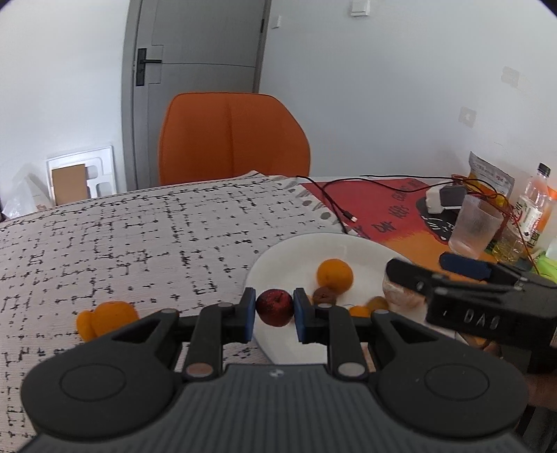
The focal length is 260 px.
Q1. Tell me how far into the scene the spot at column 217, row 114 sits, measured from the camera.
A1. The spot at column 217, row 114 sits about 67.3 cm away.

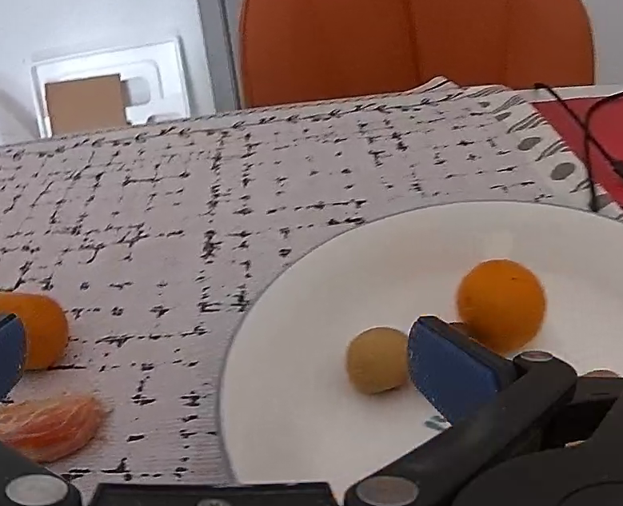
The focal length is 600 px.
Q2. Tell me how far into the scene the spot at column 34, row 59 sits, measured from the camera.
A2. The spot at column 34, row 59 sits about 158.9 cm away.

